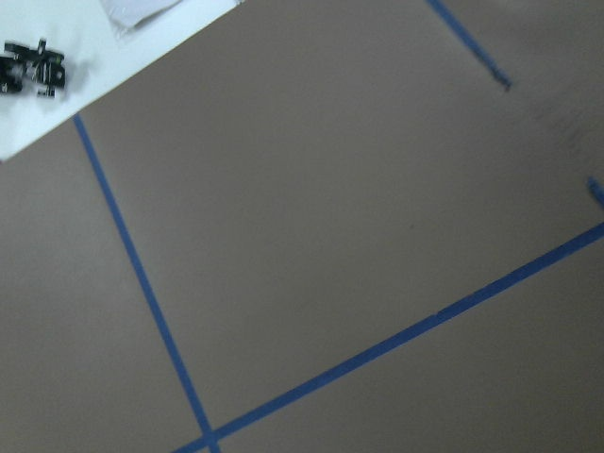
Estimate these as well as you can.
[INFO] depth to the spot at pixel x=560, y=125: 15.1 inches
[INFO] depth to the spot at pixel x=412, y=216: 15.7 inches
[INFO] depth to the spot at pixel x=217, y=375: 16.4 inches
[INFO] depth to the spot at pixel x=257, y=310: 16.5 inches
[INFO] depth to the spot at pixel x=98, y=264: 18.7 inches
